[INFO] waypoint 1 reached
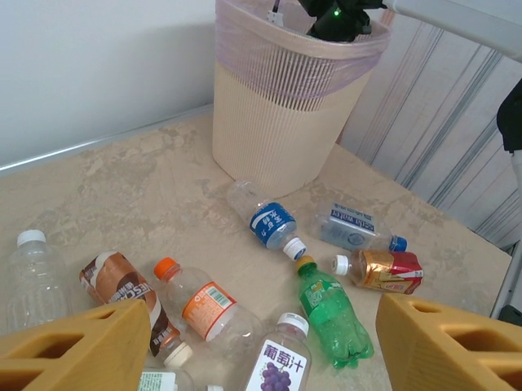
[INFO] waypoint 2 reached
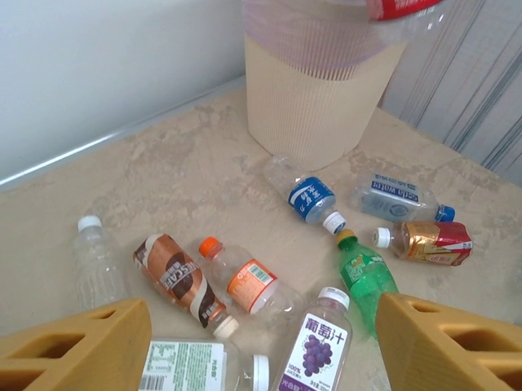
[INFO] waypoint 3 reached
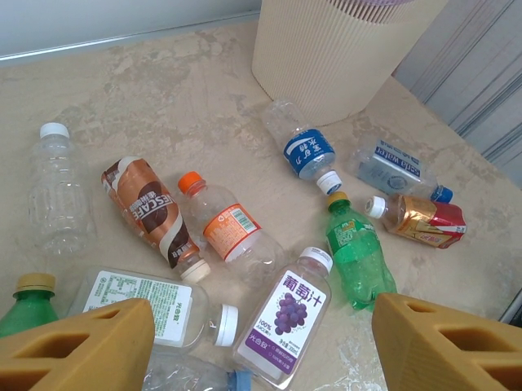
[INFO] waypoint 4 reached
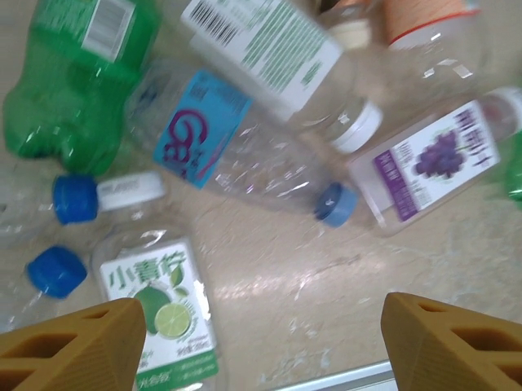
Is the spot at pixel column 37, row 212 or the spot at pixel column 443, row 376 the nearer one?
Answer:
The spot at pixel column 443, row 376.
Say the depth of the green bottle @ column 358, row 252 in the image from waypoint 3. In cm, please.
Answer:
Roughly 37.6 cm.
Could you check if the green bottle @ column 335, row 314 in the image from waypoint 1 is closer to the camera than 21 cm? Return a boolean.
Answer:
False
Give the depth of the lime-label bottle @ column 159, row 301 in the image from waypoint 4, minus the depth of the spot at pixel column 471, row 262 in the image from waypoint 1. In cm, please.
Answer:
-39.6 cm.
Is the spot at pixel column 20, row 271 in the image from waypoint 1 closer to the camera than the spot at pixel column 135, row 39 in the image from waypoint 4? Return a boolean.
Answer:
False
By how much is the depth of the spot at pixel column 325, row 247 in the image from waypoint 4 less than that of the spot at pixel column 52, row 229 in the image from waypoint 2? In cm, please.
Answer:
22.7 cm.
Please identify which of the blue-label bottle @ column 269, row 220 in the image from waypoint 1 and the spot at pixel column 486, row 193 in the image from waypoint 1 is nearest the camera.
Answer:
The blue-label bottle @ column 269, row 220 in the image from waypoint 1.
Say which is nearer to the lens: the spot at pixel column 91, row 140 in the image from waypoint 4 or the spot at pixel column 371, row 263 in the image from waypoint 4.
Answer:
The spot at pixel column 91, row 140 in the image from waypoint 4.
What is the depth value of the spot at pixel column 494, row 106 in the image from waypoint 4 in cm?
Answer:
Roughly 24.5 cm.
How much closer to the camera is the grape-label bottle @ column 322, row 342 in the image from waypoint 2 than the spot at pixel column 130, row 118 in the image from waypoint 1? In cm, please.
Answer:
39.2 cm.
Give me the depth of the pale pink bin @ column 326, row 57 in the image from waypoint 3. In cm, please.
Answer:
Roughly 43.6 cm.
